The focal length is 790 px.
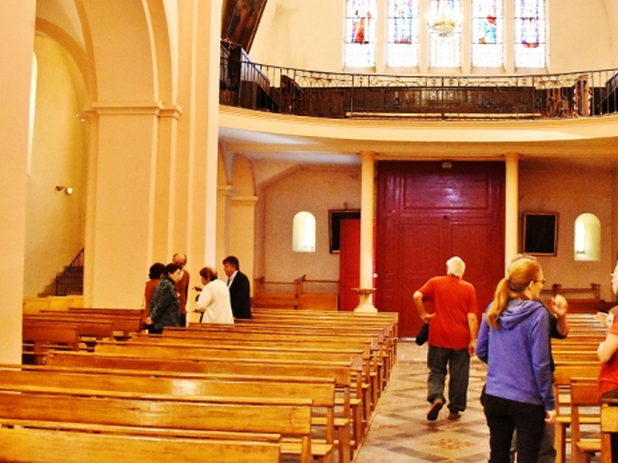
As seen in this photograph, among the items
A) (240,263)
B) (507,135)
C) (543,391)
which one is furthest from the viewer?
(240,263)

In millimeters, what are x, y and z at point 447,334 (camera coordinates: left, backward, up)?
(-1291, -7307, -955)

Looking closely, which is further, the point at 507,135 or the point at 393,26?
the point at 393,26

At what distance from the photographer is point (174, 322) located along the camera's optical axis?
315 inches

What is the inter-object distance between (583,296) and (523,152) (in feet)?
15.2

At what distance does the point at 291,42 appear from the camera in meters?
20.3

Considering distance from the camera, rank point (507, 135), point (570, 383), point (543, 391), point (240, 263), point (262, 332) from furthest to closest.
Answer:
point (240, 263), point (507, 135), point (262, 332), point (570, 383), point (543, 391)

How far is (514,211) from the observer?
1642 centimetres

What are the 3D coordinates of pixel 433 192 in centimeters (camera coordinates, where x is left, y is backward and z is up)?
(-282, -1781, 88)

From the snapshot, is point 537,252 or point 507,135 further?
point 537,252

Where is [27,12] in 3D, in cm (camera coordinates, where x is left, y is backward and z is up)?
(215, -619, 168)

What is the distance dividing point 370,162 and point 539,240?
5104 mm

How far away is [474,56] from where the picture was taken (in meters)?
20.0

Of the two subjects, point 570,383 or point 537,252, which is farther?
point 537,252

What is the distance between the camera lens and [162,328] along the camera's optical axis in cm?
794

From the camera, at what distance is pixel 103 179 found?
10.7m

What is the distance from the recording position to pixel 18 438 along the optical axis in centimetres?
323

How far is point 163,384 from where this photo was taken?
4693 millimetres

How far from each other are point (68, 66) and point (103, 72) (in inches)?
282

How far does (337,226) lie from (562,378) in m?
14.2

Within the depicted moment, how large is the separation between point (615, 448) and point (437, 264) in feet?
45.6

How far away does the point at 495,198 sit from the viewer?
1751 cm

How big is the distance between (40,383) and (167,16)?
22.1 ft
